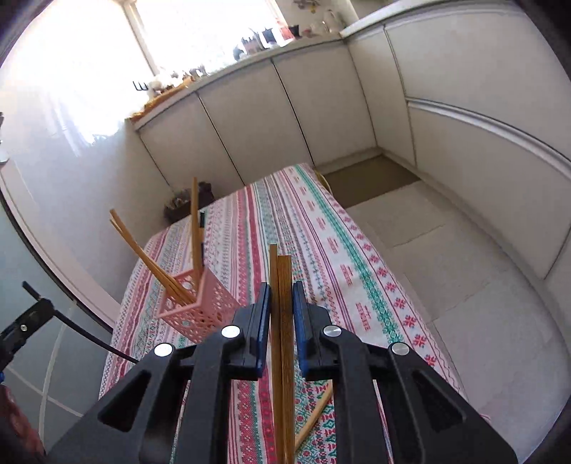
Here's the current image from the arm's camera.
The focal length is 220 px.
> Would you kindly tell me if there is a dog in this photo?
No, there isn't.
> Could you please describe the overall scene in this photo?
A long patterned cloth with stripes and small floral designs is spread over a surface beside pale panels. A pink container holding wooden sticks stands on the cloth, and more wooden sticks are near the dark gripper in the foreground. Bright light comes in at the top, where some small items rest on a ledge.
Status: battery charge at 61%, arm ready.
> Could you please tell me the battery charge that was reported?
61%
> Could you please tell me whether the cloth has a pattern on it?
Yes, the cloth is patterned with stripes and small floral designs.
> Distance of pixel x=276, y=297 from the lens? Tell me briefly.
I'd estimate 10.8 cm.
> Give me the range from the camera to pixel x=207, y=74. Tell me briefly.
I'd estimate 121.6 cm.
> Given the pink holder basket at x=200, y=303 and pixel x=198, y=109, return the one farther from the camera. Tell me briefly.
Looks like pixel x=198, y=109.
